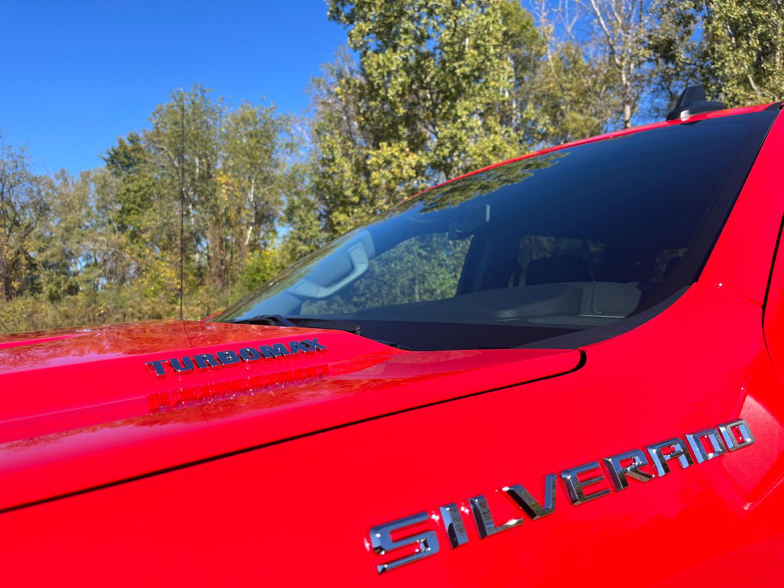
Prompt: For this image, determine the depth of the windshield.
A: 737 cm B: 395 cm C: 212 cm
Response: C

Prompt: Q: distance between point (254, 498) and the windshield @ (531, 245)?
A: 116 cm B: 199 cm
Response: A

Prompt: Could you estimate how far point (666, 357) is from the camera?
A: 143 cm B: 36 cm C: 90 cm D: 57 cm
Response: A

Prompt: Under 80 cm from the camera, point (254, 498)?
A: No B: Yes
Response: A

